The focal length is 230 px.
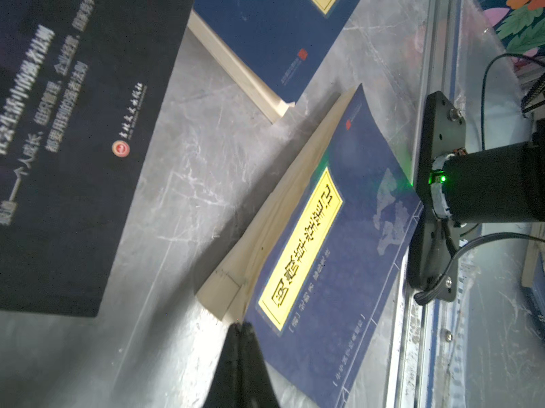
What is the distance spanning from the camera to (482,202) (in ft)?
0.740

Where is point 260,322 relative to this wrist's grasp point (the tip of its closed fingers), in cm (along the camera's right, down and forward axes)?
(0.8, -0.1, 1.3)

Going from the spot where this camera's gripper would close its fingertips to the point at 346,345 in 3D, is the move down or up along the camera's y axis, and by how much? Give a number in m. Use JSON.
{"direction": "down", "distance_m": 0.035}

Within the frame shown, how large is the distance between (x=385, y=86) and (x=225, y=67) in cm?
17.0

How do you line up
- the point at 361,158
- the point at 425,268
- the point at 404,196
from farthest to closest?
1. the point at 425,268
2. the point at 404,196
3. the point at 361,158

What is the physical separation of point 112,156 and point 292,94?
0.103 m

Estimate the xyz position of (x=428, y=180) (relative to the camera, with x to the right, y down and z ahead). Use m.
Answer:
(0.151, -0.021, 0.248)

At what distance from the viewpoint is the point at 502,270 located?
35.2cm

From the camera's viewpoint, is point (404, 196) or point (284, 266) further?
point (404, 196)

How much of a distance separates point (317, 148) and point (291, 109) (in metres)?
0.036

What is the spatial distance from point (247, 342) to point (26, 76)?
0.118m

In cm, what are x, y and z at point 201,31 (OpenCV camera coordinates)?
(-4.0, -8.9, 12.2)

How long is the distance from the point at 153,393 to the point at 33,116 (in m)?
0.120

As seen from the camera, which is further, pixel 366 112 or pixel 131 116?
pixel 366 112

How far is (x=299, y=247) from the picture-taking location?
0.410ft

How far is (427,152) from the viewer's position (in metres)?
0.257

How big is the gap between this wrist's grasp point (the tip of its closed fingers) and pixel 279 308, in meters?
0.028

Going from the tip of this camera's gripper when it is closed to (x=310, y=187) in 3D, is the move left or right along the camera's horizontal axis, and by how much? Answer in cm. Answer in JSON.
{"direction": "right", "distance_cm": 3.4}

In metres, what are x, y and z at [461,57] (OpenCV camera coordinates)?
(0.239, -0.175, 0.332)

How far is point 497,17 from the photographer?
0.419m

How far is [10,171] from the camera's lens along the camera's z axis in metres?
0.067

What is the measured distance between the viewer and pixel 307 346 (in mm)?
133

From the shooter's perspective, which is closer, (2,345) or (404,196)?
(2,345)

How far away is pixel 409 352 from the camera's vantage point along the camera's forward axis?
22.1 cm

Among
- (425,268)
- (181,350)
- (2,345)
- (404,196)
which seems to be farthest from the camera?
(425,268)

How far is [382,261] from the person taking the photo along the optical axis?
0.186 metres

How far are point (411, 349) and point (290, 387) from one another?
0.138 m
